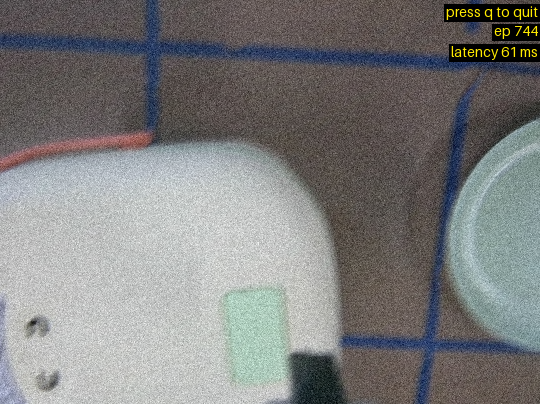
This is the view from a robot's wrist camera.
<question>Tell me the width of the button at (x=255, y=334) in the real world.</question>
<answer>1.0 inches.</answer>
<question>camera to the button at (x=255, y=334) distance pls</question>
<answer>7.8 inches.</answer>
